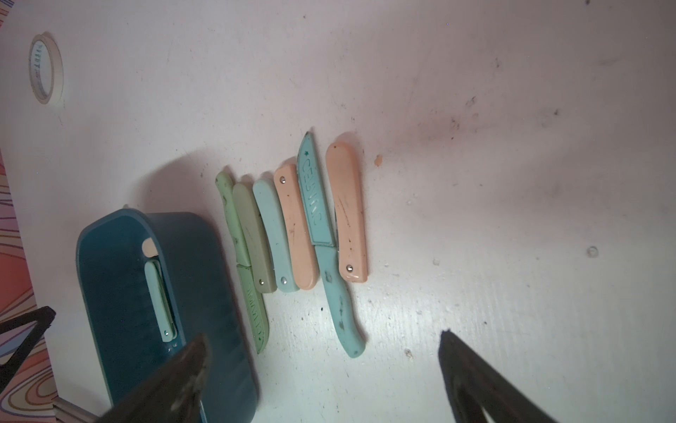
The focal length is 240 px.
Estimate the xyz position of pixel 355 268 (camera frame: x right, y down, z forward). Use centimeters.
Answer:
(2.0, 4.1, 18.2)

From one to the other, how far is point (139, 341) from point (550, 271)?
410 millimetres

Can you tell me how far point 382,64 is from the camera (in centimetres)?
16.9

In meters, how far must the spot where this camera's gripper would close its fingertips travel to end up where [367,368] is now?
0.128

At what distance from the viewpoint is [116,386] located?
0.267 metres

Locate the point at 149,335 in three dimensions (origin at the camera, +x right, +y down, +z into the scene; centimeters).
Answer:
(-22.8, 14.6, 30.0)

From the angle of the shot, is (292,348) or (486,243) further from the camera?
(292,348)

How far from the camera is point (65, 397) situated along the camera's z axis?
0.499 m

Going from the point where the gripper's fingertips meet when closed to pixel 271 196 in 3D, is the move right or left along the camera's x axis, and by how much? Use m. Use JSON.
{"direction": "left", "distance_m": 0.052}

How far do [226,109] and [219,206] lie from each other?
0.091m

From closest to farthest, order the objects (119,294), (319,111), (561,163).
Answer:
(561,163) → (319,111) → (119,294)

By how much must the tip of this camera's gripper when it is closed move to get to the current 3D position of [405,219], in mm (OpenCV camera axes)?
(54, -46, 76)

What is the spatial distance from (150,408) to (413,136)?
0.176m

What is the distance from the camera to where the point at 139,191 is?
0.312 meters

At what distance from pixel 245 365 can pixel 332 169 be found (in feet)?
0.670

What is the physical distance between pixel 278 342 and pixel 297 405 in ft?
0.196

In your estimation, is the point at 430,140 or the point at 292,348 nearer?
the point at 430,140

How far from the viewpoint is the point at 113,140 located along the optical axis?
32.5 centimetres

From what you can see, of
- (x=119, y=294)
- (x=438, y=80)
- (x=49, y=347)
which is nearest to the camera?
(x=438, y=80)

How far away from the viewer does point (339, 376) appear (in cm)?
21.0

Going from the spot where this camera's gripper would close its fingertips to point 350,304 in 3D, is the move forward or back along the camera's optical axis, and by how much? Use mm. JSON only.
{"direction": "forward", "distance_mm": 99}

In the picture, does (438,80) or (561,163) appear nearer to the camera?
(561,163)

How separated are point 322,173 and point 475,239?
0.118 meters

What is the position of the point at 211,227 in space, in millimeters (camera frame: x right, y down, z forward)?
(-127, 16, 257)

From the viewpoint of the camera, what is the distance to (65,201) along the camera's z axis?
0.403 metres

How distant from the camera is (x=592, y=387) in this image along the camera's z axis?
13.7cm

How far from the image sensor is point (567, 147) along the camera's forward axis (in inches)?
5.16
